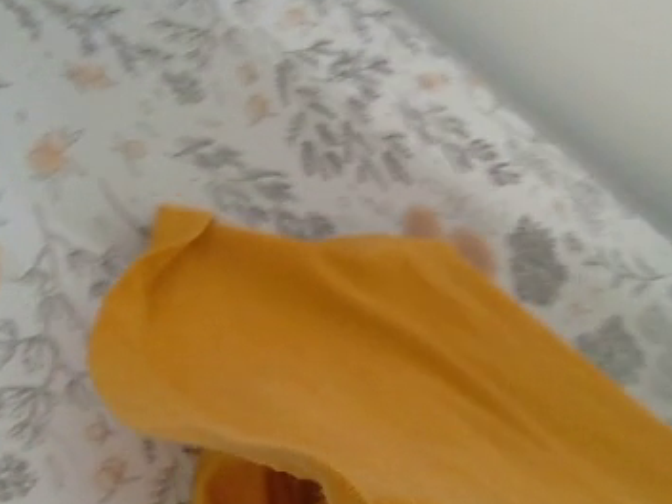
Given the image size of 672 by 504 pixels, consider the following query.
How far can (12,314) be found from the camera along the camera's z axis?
30.9 centimetres

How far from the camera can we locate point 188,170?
0.373 metres

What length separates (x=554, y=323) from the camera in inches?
19.52

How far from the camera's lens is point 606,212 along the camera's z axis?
56.0 cm

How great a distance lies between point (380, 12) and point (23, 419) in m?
0.321

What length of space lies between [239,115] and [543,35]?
0.790 ft

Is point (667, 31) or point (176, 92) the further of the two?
point (667, 31)

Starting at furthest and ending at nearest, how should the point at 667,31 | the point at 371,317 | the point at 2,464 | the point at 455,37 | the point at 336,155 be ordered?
the point at 455,37, the point at 667,31, the point at 336,155, the point at 371,317, the point at 2,464

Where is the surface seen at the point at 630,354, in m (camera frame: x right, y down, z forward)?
(0.213, 0.074, 0.535)

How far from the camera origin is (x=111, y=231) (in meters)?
0.343

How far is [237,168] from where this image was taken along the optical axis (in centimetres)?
38.9

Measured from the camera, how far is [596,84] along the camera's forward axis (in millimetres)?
545

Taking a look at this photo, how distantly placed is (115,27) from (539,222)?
0.974 feet

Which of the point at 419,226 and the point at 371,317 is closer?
the point at 371,317

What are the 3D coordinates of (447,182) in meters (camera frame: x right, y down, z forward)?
(0.070, -0.043, 0.473)

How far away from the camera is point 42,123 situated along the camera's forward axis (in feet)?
1.110

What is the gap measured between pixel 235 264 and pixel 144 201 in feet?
0.171
